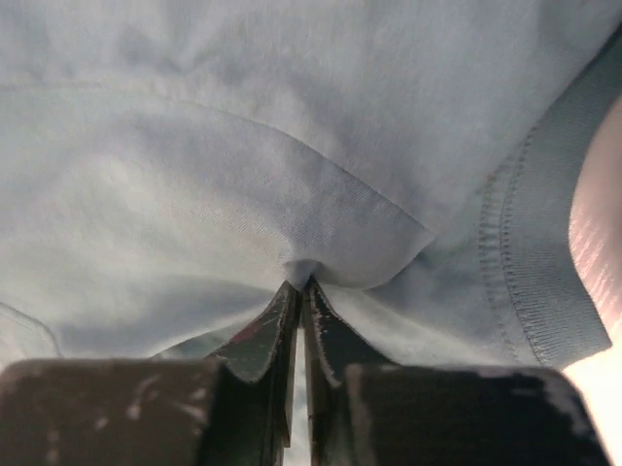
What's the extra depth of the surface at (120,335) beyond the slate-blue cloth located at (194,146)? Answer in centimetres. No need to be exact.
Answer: about 5cm
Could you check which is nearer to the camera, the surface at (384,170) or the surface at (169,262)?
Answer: the surface at (384,170)
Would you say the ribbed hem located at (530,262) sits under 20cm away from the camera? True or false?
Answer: true
